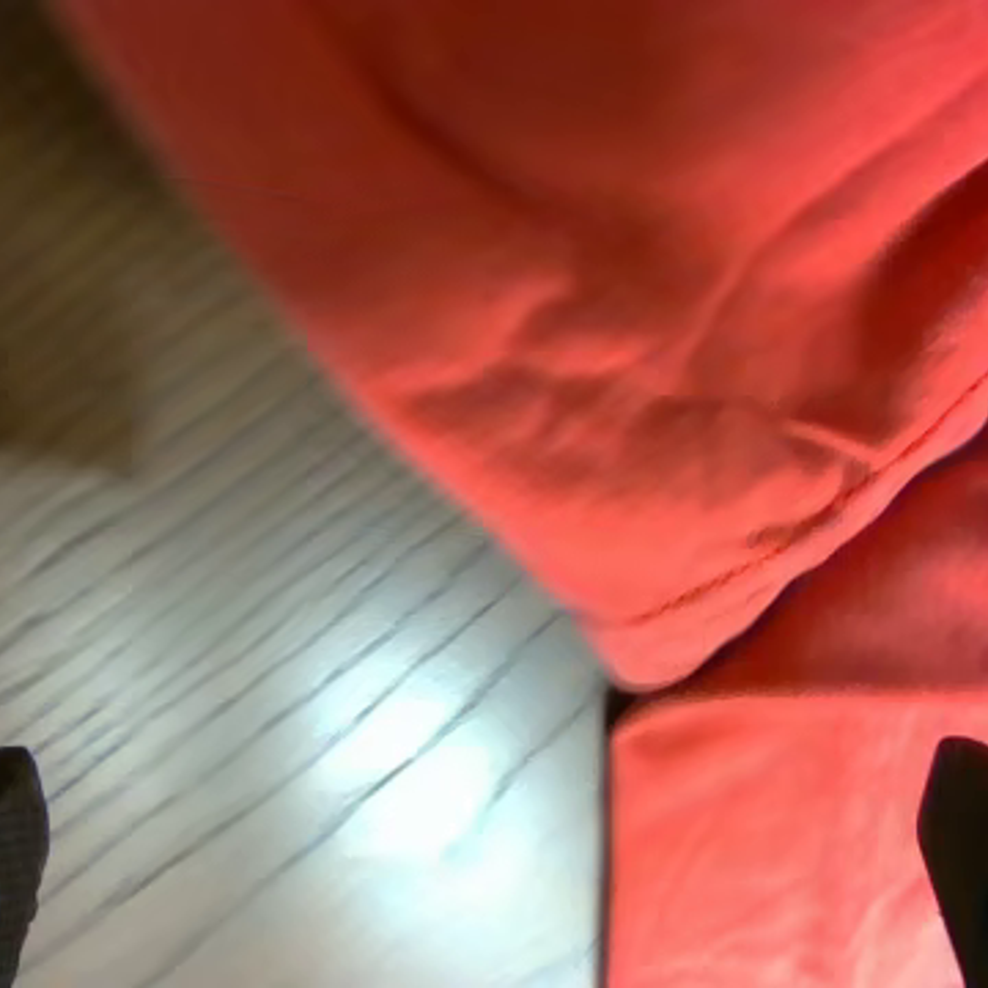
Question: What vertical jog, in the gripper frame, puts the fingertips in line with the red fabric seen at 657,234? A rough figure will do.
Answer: up by 0.05 metres

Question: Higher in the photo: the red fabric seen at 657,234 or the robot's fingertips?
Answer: the red fabric seen at 657,234

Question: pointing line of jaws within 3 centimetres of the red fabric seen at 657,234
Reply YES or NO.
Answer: NO

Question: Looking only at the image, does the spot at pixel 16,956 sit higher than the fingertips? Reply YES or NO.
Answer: NO

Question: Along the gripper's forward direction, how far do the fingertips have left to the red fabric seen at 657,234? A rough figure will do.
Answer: approx. 0.05 metres

